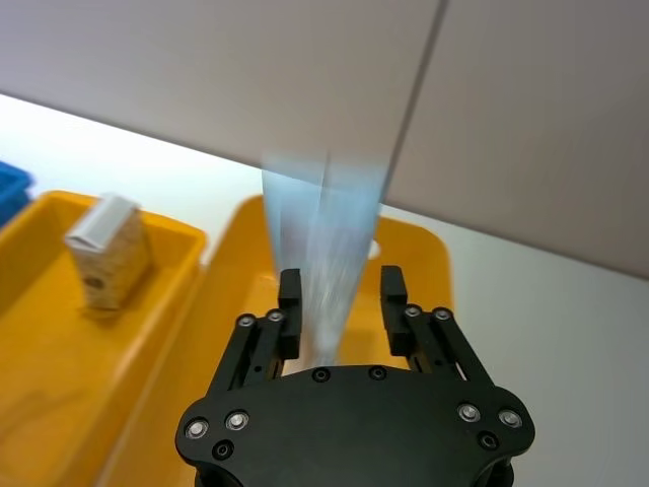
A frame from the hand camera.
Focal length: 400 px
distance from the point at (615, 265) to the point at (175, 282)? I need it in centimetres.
57.5 cm

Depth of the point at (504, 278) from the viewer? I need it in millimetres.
512 mm

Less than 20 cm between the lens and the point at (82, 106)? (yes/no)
no

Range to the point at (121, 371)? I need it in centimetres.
29.6 cm

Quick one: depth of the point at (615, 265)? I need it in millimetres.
554 mm

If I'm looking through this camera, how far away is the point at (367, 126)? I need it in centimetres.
50.2 cm

